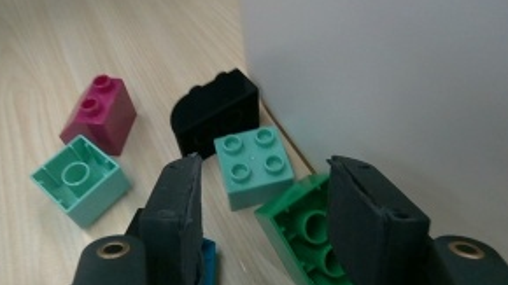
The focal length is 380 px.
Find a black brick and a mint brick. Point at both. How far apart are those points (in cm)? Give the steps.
Black brick: pixel (218, 109), depth ≈ 18.3 cm
Mint brick: pixel (253, 165), depth ≈ 17.8 cm
Difference across the image ≈ 3.2 cm
Depth difference = 18.3 − 17.8 = 0.5 cm
Total distance = √(difference across the image² + depth difference²) = √(3.2² + 0.5²) = 3.2 cm
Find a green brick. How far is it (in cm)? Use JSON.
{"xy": [303, 242], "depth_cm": 15.3}
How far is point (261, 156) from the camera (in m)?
0.180
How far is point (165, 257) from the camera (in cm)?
7.4
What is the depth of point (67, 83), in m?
0.246
